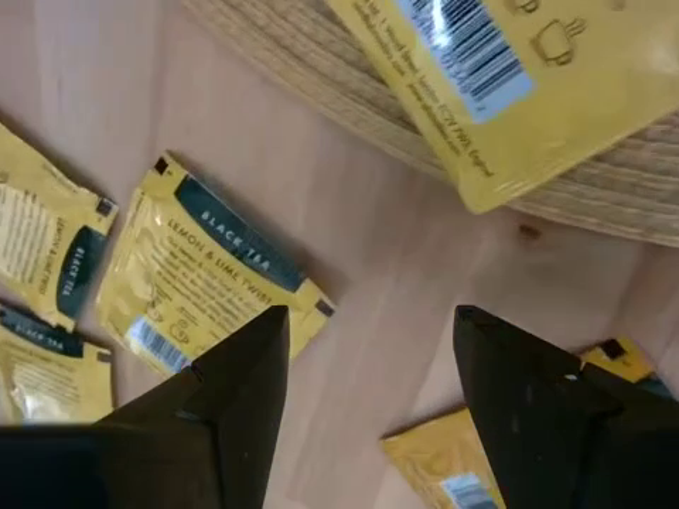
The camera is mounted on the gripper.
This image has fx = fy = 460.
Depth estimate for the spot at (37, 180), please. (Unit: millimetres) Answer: 145 millimetres.
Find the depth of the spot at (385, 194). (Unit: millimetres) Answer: 111 millimetres.
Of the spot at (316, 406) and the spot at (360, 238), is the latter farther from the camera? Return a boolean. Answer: False
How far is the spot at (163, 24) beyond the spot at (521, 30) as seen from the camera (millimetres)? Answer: 33 millimetres.
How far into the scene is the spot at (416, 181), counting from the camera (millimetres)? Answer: 107 millimetres.
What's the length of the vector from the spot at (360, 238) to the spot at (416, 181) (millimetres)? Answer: 21 millimetres.
